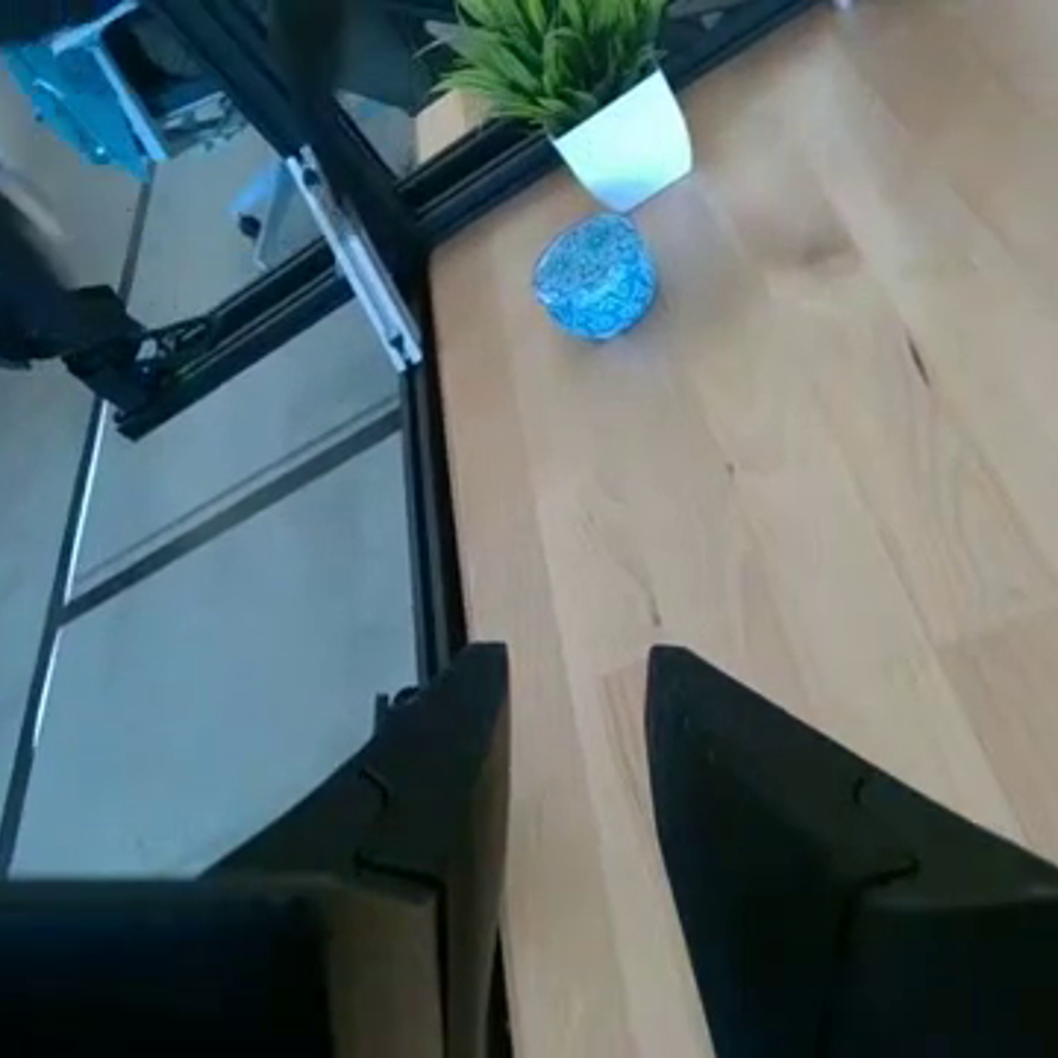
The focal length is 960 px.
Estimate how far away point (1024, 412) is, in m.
0.360
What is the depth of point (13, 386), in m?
3.488
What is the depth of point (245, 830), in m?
1.665
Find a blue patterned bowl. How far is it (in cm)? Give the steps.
Position in the image: (598, 277)
Endpoints: (568, 230), (623, 331)
Span in pixels = sqrt((623 - 568)**2 + (331 - 230)**2) = 115 px
Real span ~ 6.3 cm
Distance from the camera = focal length * real span / span in pixels = 960 * 6.3 / 115 = 52.6 cm
